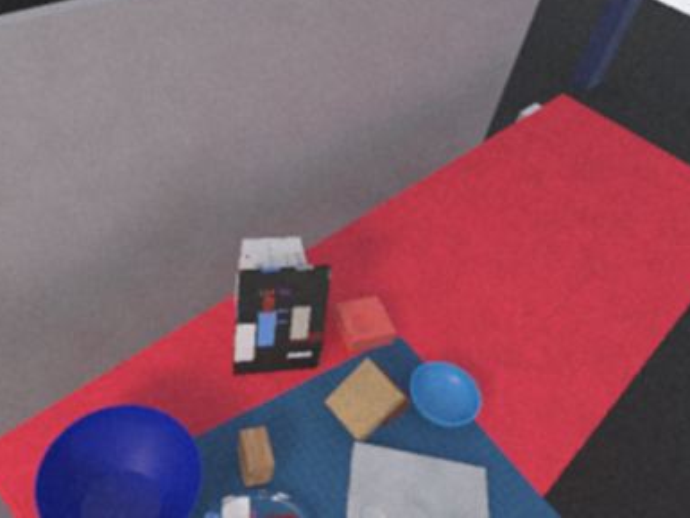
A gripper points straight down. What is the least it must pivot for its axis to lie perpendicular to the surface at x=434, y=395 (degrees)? 2°
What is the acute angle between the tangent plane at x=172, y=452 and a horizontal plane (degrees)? 59°
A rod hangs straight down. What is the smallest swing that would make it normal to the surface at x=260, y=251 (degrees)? 0°
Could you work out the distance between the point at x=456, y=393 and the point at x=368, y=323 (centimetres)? 17.5 centimeters
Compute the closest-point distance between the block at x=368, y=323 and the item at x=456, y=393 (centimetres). 7.0 centimeters
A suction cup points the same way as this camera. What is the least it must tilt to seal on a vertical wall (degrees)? 45°
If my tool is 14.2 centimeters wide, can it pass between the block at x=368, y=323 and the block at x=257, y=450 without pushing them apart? Yes
